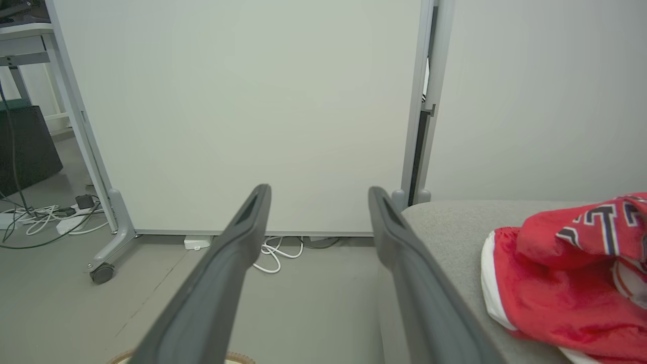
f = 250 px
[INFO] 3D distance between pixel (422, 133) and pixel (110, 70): 90.3cm
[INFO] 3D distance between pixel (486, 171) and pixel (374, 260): 45.1cm
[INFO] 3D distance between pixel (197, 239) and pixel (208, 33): 68.9cm
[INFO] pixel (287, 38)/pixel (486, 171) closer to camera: pixel (287, 38)
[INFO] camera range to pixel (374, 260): 84.2cm
